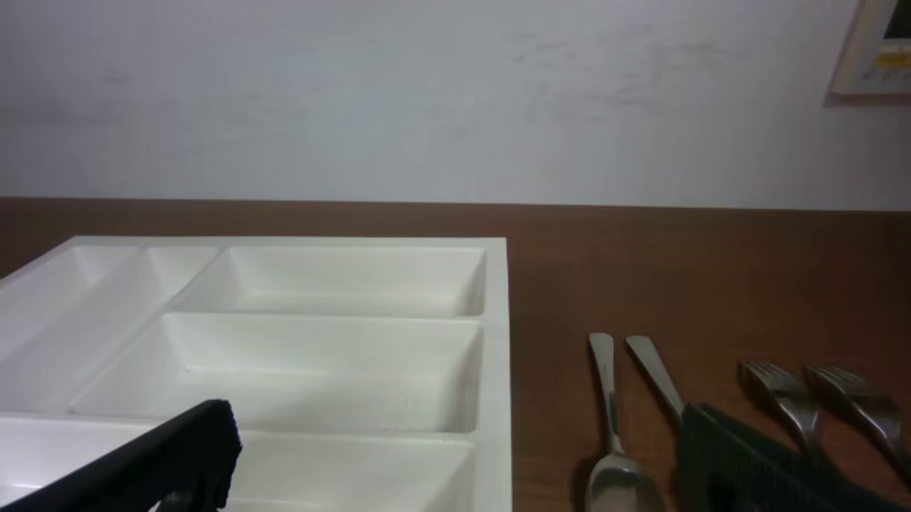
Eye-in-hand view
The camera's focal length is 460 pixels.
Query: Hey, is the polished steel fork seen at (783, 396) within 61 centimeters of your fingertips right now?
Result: yes
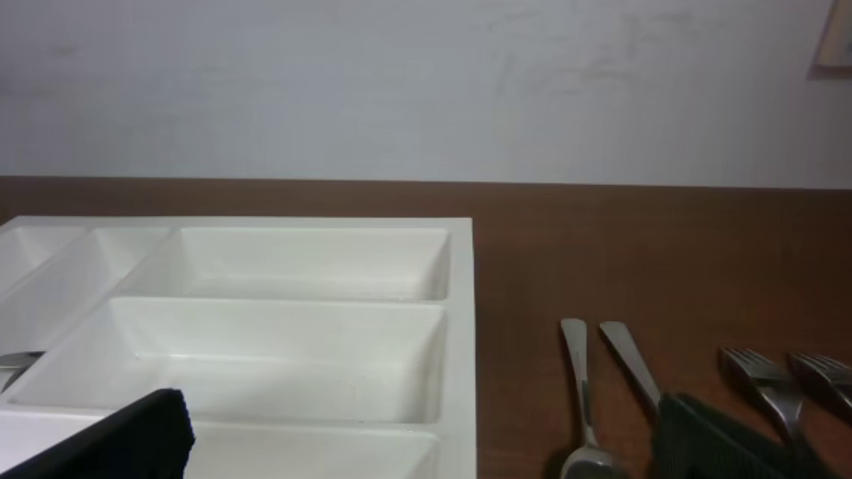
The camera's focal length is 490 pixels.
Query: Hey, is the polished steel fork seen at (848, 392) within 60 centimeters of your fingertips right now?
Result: yes
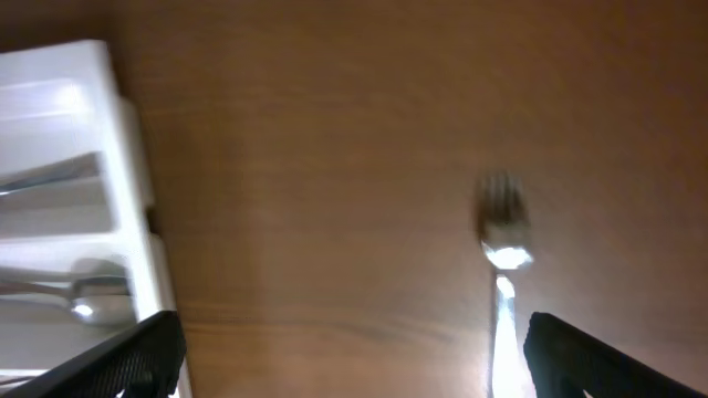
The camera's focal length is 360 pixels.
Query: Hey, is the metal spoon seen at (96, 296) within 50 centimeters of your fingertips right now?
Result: yes
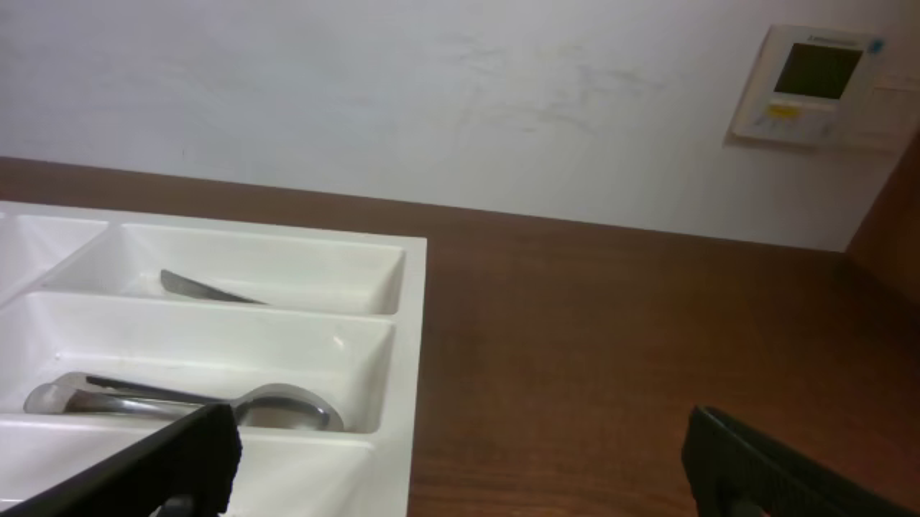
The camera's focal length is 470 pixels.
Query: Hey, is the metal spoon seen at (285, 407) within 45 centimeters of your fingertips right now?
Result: yes
